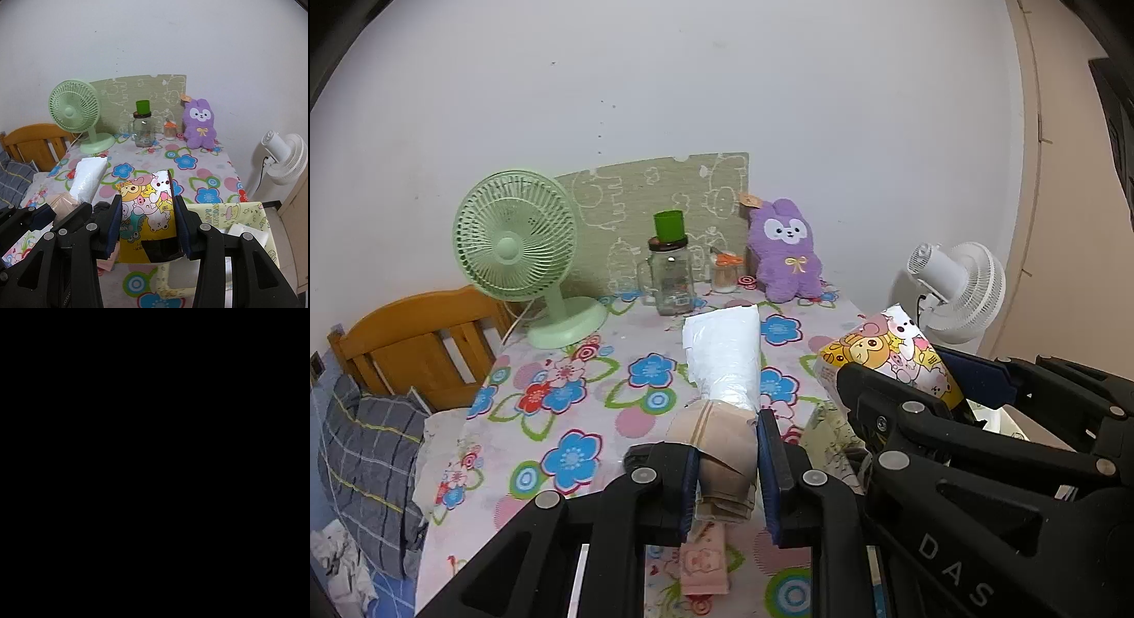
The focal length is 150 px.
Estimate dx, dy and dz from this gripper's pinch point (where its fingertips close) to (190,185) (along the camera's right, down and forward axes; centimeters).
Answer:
(10.9, 4.8, 28.4)

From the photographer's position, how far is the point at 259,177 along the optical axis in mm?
640

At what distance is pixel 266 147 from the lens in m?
0.55

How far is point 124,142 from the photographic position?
0.65 meters

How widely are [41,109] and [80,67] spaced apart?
1.234ft

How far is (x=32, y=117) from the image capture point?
2.237ft

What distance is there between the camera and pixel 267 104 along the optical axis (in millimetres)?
559

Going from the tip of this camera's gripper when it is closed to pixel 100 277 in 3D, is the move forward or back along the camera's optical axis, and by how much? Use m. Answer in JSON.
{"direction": "forward", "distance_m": 0.070}

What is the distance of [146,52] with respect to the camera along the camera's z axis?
0.51 m

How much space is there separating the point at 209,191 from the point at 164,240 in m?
0.34

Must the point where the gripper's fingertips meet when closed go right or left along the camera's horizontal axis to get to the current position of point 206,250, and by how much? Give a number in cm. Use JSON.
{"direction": "right", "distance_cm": 3.0}

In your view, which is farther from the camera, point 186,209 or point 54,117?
point 54,117

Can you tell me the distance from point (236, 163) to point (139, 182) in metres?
0.83

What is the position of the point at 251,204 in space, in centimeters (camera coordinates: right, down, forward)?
(19.2, 9.4, 22.6)

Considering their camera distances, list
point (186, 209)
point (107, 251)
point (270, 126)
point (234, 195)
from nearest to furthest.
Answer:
point (107, 251), point (186, 209), point (234, 195), point (270, 126)

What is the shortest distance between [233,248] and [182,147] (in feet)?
1.79

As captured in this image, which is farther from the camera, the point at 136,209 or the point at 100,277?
the point at 100,277

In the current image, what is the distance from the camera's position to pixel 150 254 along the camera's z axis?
8.6 cm

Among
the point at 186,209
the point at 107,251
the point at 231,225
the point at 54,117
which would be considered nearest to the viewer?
the point at 107,251

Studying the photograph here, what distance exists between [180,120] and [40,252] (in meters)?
0.69

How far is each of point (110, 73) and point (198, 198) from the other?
61.2 centimetres

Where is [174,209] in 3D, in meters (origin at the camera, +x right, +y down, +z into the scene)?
(0.015, 0.041, 0.101)

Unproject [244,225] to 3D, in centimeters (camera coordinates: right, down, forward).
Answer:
(20.1, 15.0, 24.6)

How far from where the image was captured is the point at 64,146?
78.0 cm

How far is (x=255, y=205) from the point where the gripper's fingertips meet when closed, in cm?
23.5

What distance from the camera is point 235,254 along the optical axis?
2.33 inches

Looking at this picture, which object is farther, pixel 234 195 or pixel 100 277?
pixel 234 195
